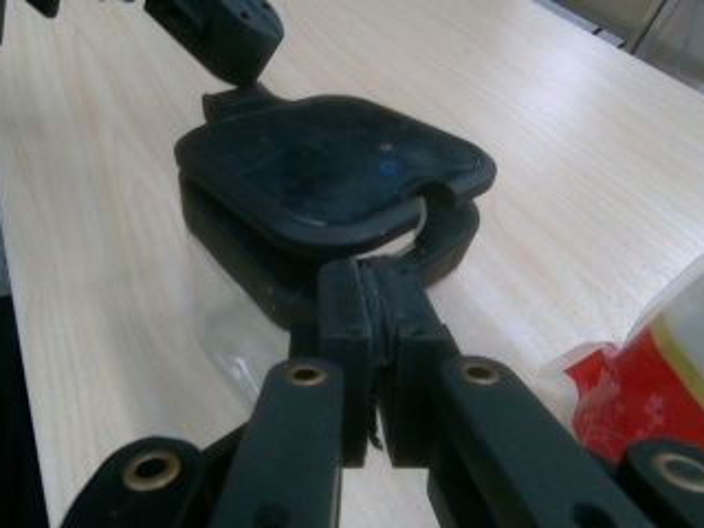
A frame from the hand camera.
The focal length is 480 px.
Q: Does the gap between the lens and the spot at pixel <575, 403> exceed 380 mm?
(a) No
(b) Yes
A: (a)
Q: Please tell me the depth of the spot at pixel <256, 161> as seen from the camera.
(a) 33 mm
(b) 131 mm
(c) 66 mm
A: (b)
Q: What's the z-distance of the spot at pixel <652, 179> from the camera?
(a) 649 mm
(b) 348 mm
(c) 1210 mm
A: (b)
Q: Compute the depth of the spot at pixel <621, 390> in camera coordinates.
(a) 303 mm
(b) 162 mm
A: (b)
